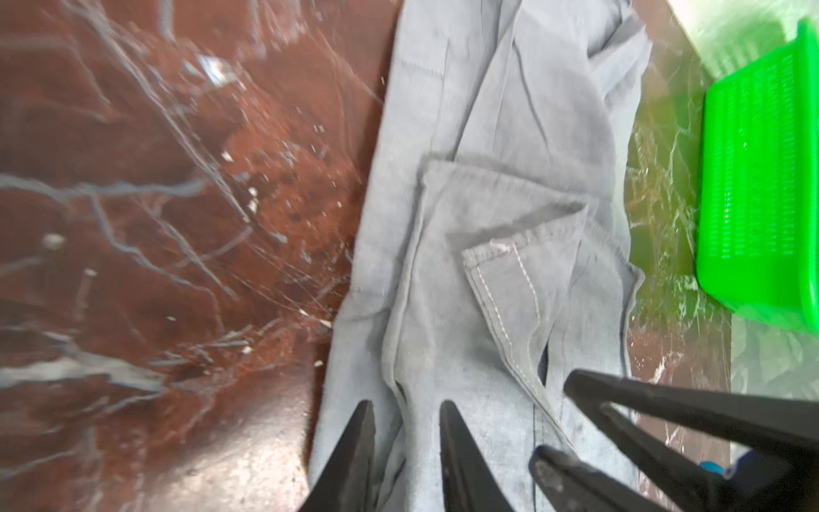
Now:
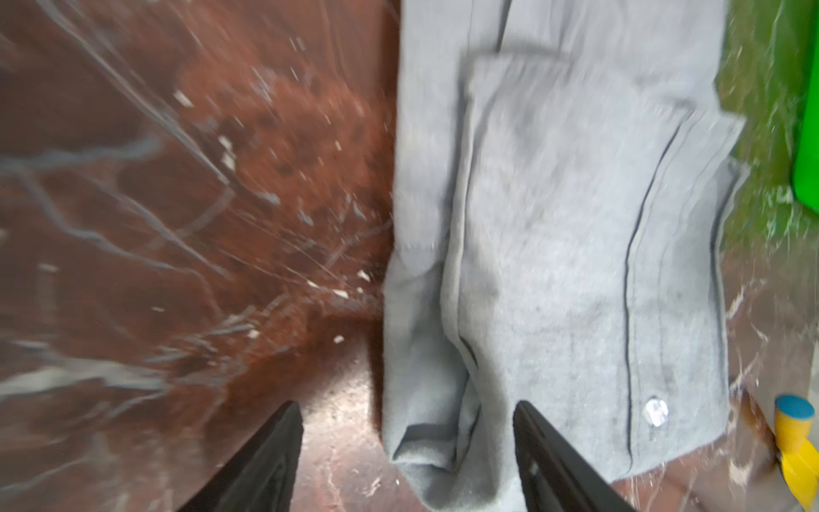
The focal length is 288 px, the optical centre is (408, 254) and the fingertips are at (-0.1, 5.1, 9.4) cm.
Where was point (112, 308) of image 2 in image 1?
[134, 313]
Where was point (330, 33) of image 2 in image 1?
[344, 124]
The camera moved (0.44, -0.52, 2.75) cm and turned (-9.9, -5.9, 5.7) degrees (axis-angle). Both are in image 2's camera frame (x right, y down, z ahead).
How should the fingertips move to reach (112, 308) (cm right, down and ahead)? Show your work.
In image 1: (134, 313)
Lens distortion: small
Corrected for the turn = (134, 313) rotated by (9.9, 5.9, -5.7) degrees = (195, 282)
Shift in x = 195 - 112 = 83 px
Pixels from centre = 195 - 408 = -213 px
Depth = (focal length * move right - pixels from centre * move ahead) / shift = (288 * 0.44 - (-213) * 2.75) / 83 = (126.72 - (-585.75)) / 83 = 712.47 / 83 = 8.6 cm
Right of the camera = (x - centre x) * depth / focal length = (112 - 408) * 8.6 / 288 = -8.8 cm
Down from the camera = (y - centre y) * depth / focal length = (308 - 254) * 8.6 / 288 = 1.6 cm
Offset = (right, down, depth) - fingertips = (-8.8, 1.6, 8.6) - (-0.1, 5.1, 9.4) = (-8.7, -3.5, -0.8) cm
Between the fingers? no
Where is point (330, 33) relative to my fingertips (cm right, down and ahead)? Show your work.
In image 1: (344, 124)
Lens distortion: small
Corrected for the turn = (344, 124) rotated by (9.9, 5.9, -5.7) degrees = (354, 68)
Shift in y = 68 - 33 = 35 px
Pixels from centre = 68 - 254 = -186 px
Depth = (focal length * move down - pixels from centre * move ahead) / shift = (288 * (-0.52) - (-186) * 2.75) / 35 = (-149.76 - (-511.5)) / 35 = 361.74 / 35 = 10.3 cm
Right of the camera ~ -2.8 cm
Down from the camera ~ -7.4 cm
Offset = (right, down, depth) - fingertips = (-2.8, -7.4, 10.3) - (-0.1, 5.1, 9.4) = (-2.7, -12.5, 0.9) cm
Between the fingers? no
